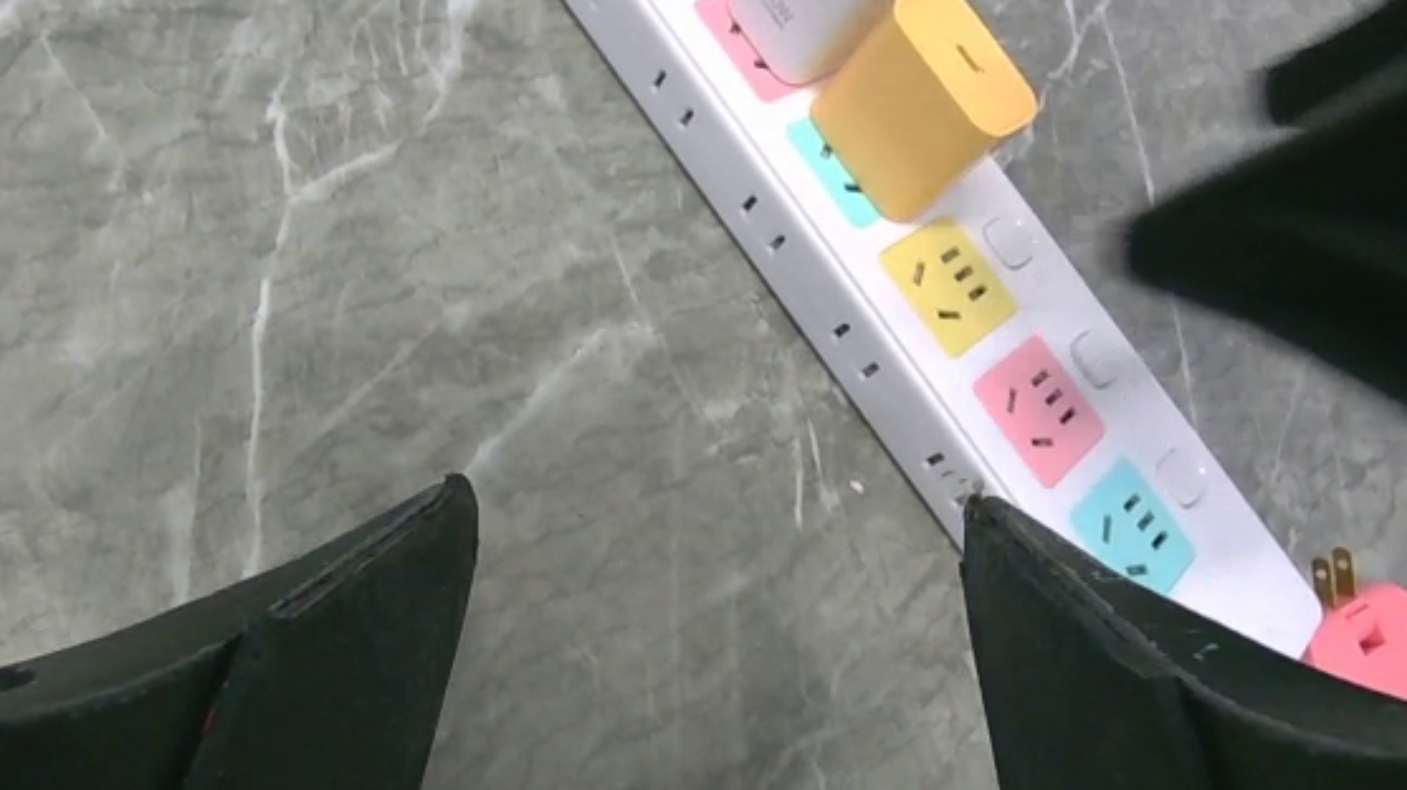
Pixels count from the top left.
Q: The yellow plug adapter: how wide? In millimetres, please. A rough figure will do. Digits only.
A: 49
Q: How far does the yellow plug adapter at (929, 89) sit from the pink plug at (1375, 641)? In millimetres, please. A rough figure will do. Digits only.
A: 237
